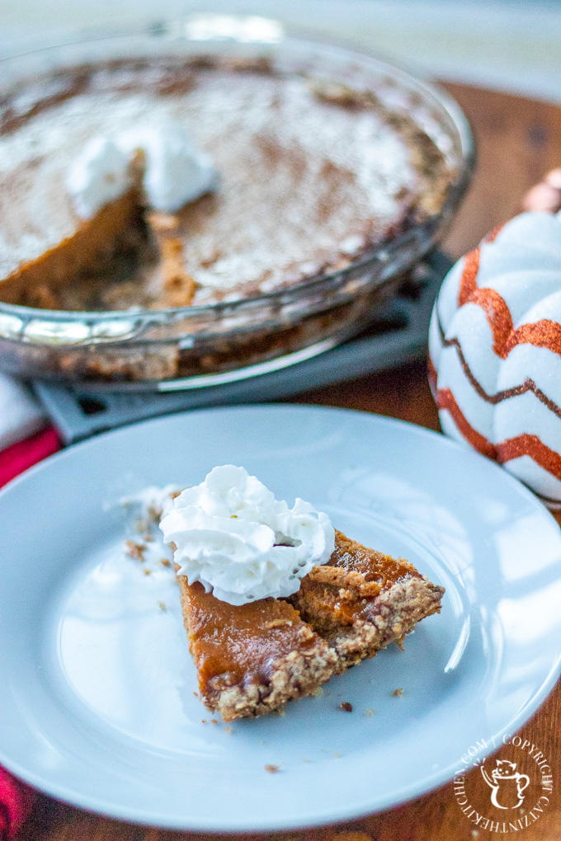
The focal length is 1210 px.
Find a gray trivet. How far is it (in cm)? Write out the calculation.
Pixel: (289, 380)
Opposite edges: (57, 427), (427, 320)
Size in the image = √((427 − 57)² + (427 − 320)²) = 385 px
Physical size ≈ 17.3 cm
Depth = focal length × physical size / size in the image = 1210 × 17.3 / 385 = 54.4 cm
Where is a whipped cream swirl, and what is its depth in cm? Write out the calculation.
Pixel: (244, 537)
Opposite edges: (163, 518), (330, 556)
Size in the image = √((330 − 163)² + (556 − 518)²) = 171 px
Physical size ≈ 6.0 cm
Depth = focal length × physical size / size in the image = 1210 × 6.0 / 171 = 42.5 cm
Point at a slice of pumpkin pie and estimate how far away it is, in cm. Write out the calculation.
Pixel: (279, 594)
Opposite edges: (163, 533), (400, 641)
Size in the image = √((400 − 163)² + (641 − 533)²) = 260 px
Physical size ≈ 9.0 cm
Depth = focal length × physical size / size in the image = 1210 × 9.0 / 260 = 41.9 cm
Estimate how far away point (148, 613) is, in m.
0.442
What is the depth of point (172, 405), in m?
0.530
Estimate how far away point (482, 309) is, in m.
0.468
